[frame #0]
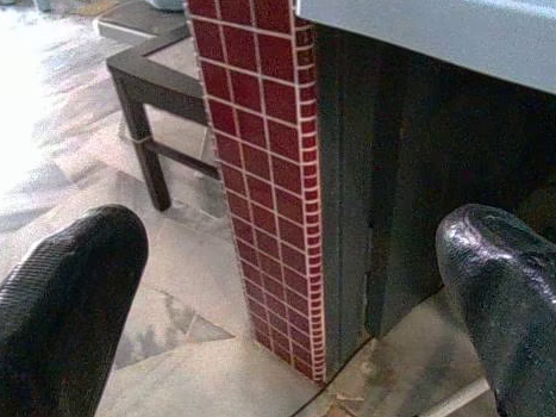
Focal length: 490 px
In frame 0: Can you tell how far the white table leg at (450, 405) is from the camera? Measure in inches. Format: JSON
{"answer_in": 30.5}
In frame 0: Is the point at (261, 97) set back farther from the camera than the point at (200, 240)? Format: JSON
{"answer": false}
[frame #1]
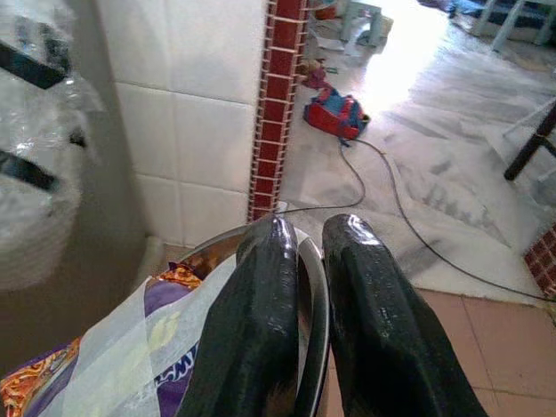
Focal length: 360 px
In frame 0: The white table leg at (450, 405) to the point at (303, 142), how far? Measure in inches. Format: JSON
{"answer_in": 20.7}
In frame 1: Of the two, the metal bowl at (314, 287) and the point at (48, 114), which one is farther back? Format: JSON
{"answer": "point at (48, 114)"}
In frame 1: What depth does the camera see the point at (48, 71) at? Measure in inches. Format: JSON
{"answer_in": 10.1}
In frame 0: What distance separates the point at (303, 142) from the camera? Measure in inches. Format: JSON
{"answer_in": 20.2}
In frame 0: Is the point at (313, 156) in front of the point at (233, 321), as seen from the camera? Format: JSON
{"answer": true}
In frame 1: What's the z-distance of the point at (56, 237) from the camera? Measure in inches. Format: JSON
{"answer_in": 13.4}
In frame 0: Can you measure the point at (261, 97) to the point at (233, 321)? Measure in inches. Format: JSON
{"answer_in": 23.1}
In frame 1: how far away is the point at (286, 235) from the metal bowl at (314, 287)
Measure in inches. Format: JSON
{"answer_in": 0.6}
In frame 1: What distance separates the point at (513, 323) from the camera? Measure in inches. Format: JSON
{"answer_in": 38.7}
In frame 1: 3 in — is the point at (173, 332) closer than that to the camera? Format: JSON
{"answer": false}
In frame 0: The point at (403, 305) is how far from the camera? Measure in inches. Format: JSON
{"answer_in": 36.0}
